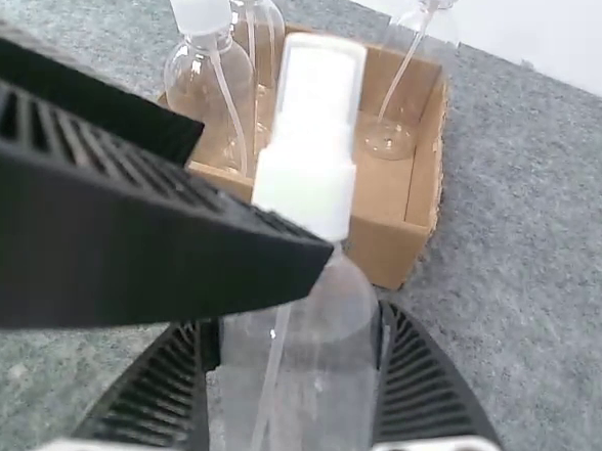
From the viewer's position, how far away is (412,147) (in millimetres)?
321

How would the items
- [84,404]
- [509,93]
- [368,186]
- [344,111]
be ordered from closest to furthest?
1. [344,111]
2. [84,404]
3. [368,186]
4. [509,93]

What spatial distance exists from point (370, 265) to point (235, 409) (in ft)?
0.435

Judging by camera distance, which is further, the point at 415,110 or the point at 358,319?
the point at 415,110

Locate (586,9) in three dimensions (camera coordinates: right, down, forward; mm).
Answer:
(227, -172, 358)

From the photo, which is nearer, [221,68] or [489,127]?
[221,68]

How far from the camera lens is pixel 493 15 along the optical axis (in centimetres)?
39.5

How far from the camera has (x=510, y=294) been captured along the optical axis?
0.858ft

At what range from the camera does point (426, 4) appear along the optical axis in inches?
9.66

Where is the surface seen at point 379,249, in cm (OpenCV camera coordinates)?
(4.0, 1.2, 23.2)

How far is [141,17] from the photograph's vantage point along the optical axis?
38.6 centimetres

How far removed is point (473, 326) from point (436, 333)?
22 mm

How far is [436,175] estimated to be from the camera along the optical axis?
0.777 feet

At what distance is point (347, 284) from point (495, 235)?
0.658 ft

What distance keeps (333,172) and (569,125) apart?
0.337 m

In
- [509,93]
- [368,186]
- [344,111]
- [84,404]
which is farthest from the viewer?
[509,93]

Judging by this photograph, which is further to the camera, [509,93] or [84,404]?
[509,93]

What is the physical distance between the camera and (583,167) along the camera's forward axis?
1.089 ft

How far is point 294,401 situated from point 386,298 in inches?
5.58

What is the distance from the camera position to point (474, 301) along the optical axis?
256 mm

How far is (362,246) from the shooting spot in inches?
9.28

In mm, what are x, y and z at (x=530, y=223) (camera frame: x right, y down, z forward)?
(149, -1, 295)

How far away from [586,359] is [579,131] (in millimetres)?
197
